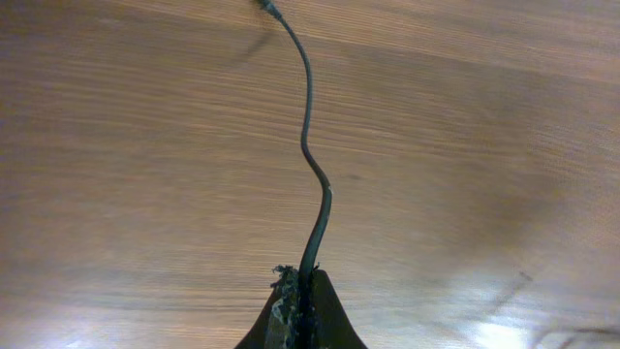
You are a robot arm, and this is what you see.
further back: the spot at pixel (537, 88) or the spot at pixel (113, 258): spot at pixel (537, 88)
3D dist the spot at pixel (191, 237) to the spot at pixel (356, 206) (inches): 6.2
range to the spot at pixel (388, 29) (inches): 12.4
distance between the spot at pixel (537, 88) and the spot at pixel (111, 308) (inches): 18.7
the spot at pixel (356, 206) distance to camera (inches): 12.2
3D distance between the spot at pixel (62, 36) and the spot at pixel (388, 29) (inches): 11.9
